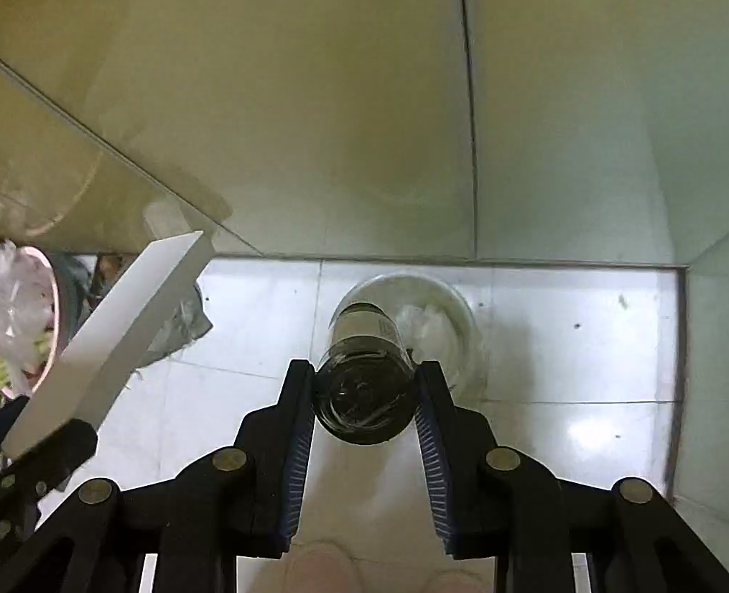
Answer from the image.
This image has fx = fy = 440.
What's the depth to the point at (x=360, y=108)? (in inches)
approx. 10.6 inches
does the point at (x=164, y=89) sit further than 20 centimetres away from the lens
yes
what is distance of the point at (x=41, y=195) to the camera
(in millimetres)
approx. 457 millimetres
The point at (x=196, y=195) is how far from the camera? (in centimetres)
approx. 45.2 centimetres
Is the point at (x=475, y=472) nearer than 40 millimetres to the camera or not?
no
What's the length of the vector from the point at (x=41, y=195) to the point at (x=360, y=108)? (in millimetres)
approx. 464 millimetres
